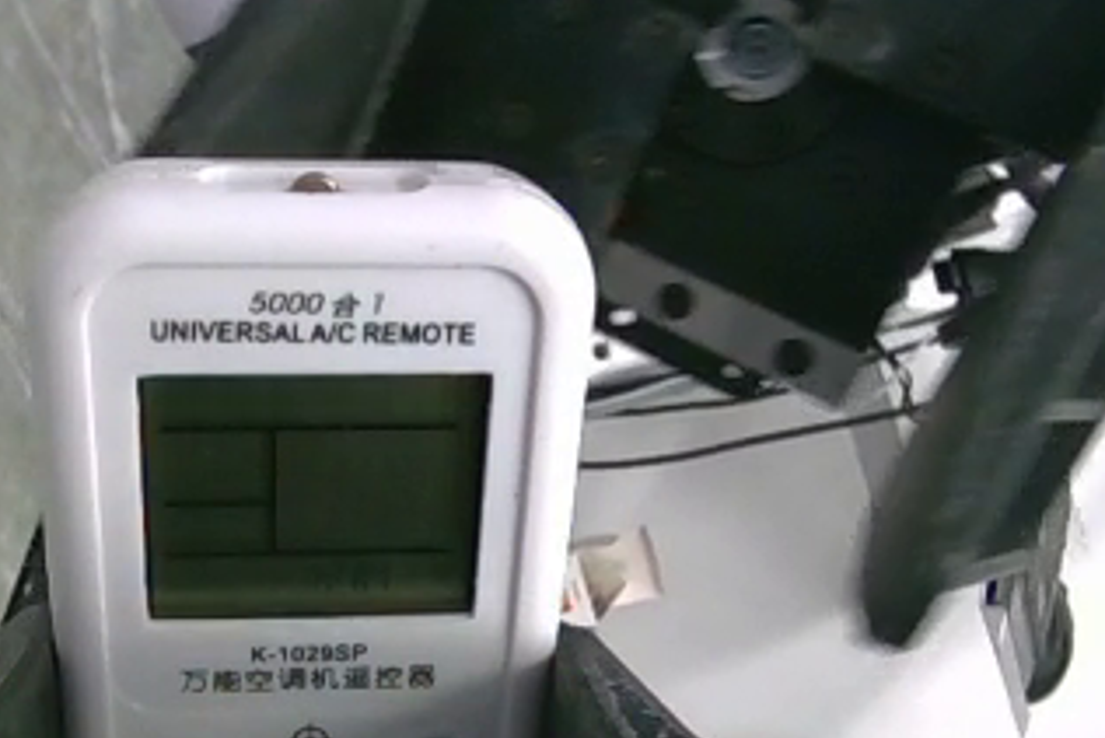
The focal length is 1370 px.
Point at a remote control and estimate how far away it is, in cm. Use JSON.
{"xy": [312, 690], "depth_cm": 13.1}
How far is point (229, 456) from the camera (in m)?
0.119
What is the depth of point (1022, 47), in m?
0.182
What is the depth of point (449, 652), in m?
0.130
